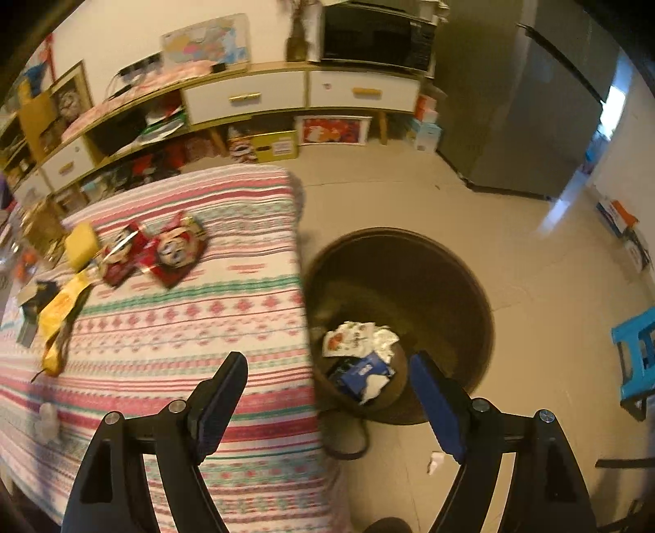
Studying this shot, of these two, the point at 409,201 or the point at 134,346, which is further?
the point at 409,201

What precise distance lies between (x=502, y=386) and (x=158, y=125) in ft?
4.849

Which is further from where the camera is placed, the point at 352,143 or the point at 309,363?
the point at 352,143

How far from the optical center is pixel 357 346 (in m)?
0.482

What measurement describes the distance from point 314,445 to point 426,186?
986mm

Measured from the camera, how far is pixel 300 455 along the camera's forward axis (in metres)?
0.175

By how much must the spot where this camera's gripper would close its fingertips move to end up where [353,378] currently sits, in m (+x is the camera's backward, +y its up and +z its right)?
(-0.333, -0.137, 0.045)

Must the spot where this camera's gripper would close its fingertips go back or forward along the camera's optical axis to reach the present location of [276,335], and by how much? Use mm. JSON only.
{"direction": "forward", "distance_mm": 103}

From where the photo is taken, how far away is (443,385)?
8.1cm

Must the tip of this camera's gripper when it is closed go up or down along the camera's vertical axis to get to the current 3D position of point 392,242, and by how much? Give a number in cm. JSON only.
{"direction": "up", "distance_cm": 10.3}

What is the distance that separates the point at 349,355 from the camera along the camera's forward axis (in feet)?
1.580

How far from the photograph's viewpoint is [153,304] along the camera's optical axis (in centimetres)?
23.4

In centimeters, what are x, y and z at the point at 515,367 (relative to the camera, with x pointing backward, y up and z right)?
(-52.5, -21.7, 50.8)

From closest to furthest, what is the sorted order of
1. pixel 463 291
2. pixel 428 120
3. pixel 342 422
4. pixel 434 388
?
pixel 434 388
pixel 463 291
pixel 342 422
pixel 428 120

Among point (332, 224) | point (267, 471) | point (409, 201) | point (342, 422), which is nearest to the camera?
point (267, 471)

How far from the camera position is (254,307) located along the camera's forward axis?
0.246 metres

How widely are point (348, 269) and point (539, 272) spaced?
2.782ft

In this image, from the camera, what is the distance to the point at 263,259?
280mm

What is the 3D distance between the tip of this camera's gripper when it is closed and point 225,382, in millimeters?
60

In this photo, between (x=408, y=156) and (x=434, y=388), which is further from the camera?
(x=408, y=156)

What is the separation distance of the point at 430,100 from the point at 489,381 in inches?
46.26

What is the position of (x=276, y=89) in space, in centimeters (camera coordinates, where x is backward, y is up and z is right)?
(-72.1, 75.4, -20.1)

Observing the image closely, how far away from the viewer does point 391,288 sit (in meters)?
0.425

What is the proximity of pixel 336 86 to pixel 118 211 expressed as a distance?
88.3cm

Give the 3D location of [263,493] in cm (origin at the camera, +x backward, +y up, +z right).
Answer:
(-15.3, -17.1, -5.4)

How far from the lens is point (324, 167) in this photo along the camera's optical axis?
3.016 ft
